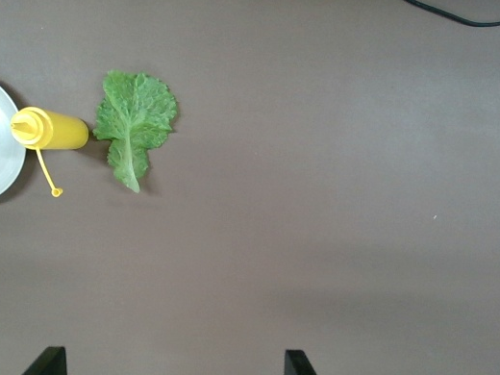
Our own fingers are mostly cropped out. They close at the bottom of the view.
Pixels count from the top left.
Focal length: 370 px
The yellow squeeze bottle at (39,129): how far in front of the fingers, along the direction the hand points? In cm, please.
Something like 27.1 centimetres.
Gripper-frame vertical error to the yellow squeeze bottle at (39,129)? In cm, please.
Move the gripper 13.5 centimetres up.
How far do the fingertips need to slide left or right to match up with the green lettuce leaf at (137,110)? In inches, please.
From here, 3.2 inches to the left.
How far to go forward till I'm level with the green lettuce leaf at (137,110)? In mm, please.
398 millimetres forward.
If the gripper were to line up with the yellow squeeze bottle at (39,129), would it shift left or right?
The yellow squeeze bottle at (39,129)? left.
